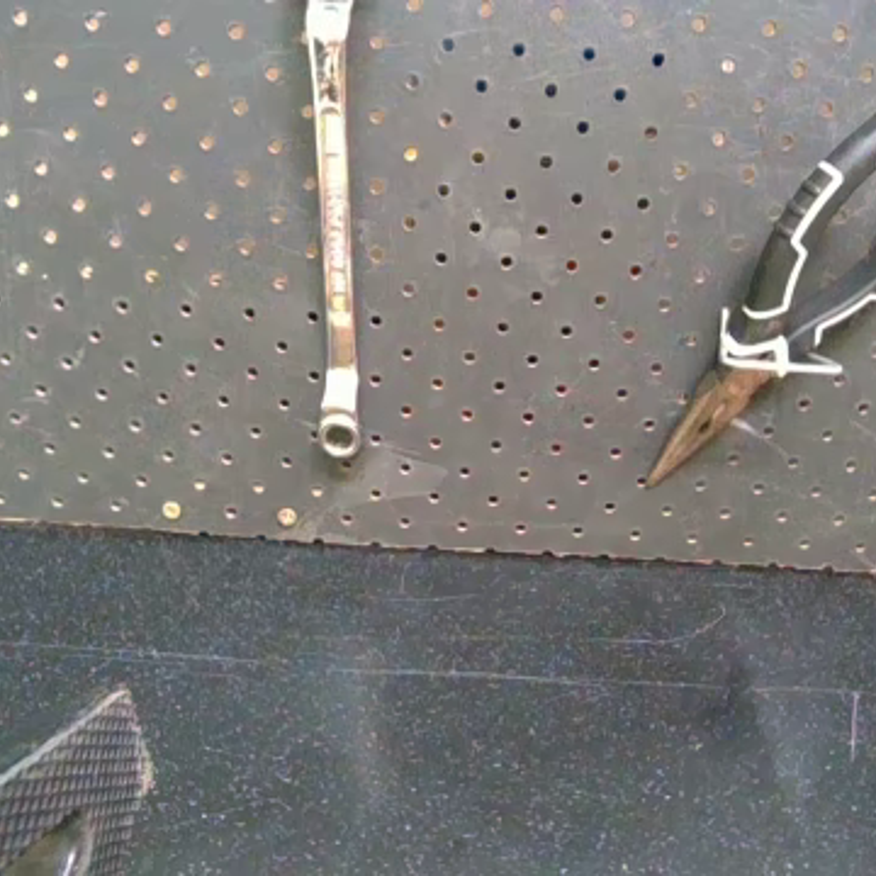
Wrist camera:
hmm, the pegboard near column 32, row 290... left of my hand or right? left
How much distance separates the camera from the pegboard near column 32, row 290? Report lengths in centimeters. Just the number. 31.8
